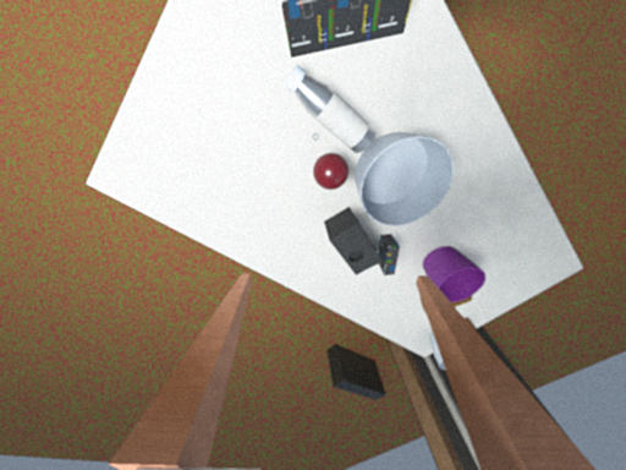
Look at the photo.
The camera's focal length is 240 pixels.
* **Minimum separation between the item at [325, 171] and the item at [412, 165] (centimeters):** 1.5
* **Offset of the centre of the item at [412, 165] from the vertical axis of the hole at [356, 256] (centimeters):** 14.8
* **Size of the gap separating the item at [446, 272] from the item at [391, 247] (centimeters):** 8.2
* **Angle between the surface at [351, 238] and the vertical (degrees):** 89
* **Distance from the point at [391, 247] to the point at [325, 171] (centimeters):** 20.6
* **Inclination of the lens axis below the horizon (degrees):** 54
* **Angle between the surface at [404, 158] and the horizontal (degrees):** 0
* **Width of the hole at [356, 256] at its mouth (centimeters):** 2.8
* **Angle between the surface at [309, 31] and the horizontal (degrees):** 35
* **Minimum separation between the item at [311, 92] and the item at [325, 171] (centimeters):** 1.5
